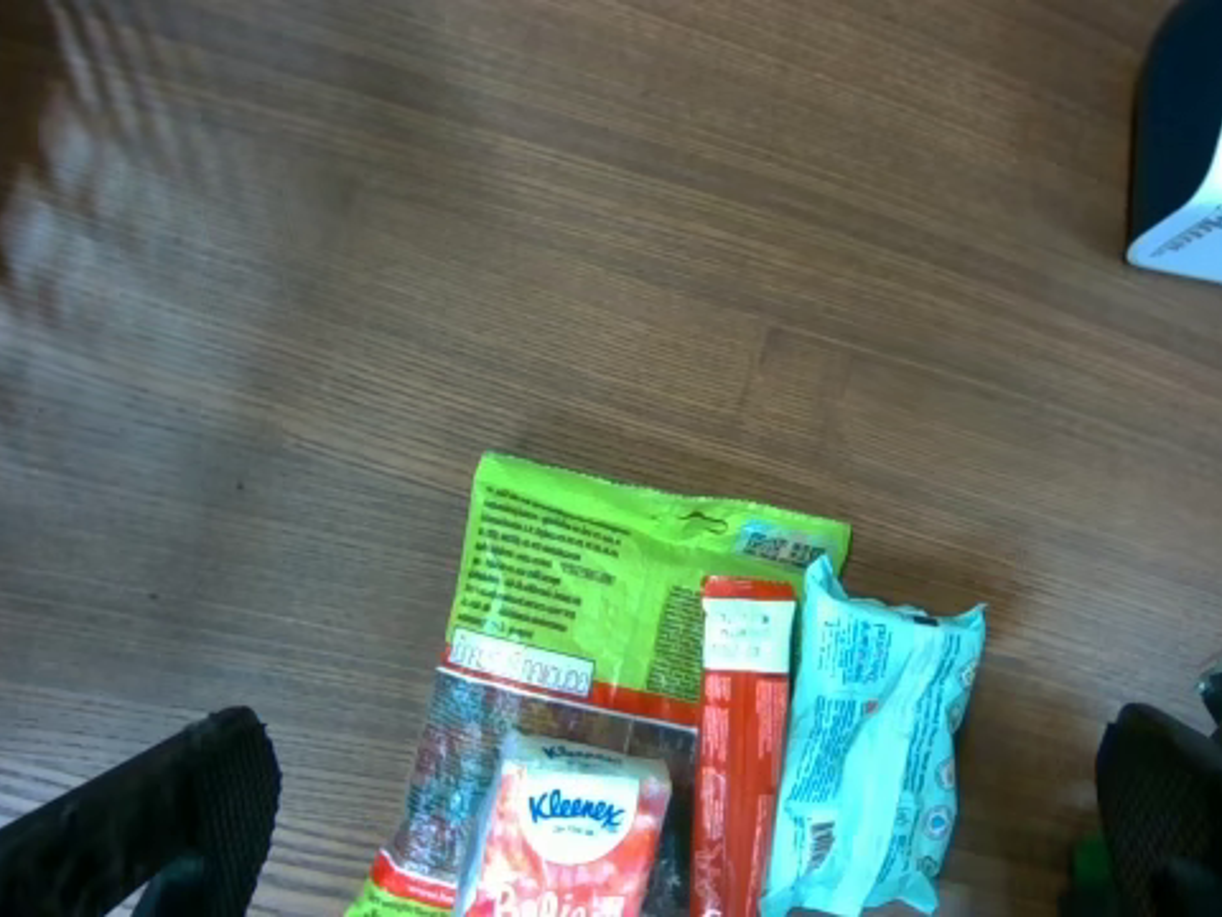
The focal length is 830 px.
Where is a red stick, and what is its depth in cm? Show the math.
Pixel: (742, 727)
Endpoints: (698, 745), (782, 748)
Size in pixels = √((782 - 698)² + (748 - 745)²) = 84 px
True size ≈ 2.9 cm
Distance from the camera = focal length · true size / size in pixels = 830 · 2.9 / 84 = 28.7 cm
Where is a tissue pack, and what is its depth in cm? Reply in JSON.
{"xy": [568, 816], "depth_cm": 24.1}
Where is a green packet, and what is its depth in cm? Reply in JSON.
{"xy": [614, 551], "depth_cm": 28.8}
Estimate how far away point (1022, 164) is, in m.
0.364
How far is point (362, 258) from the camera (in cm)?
29.8
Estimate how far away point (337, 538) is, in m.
0.288
